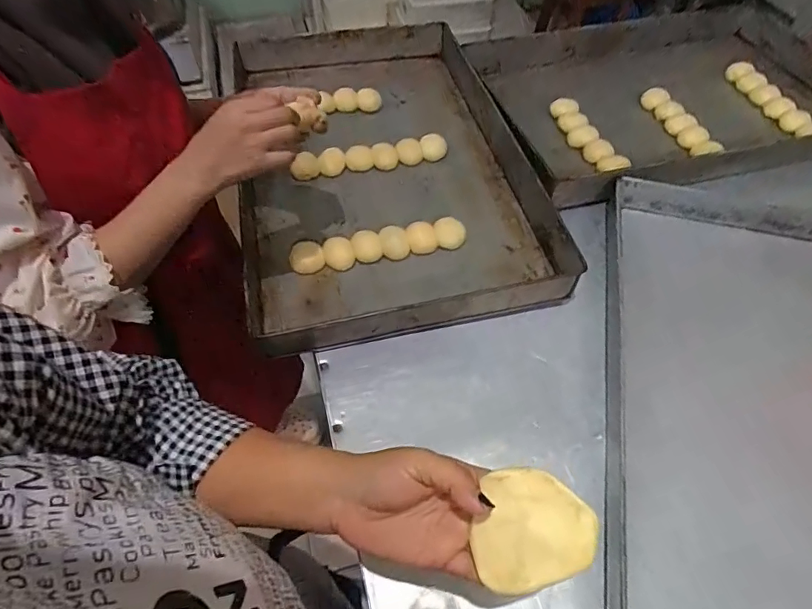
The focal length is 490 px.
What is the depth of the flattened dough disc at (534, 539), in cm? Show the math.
Edge pixels: (470, 531), (600, 531)
Real span ≈ 8.5 cm
Apparent span = 600 − 470 = 130 px
Distance = focal length × real span ÷ apparent span = 490 × 8.5 ÷ 130 = 32.0 cm
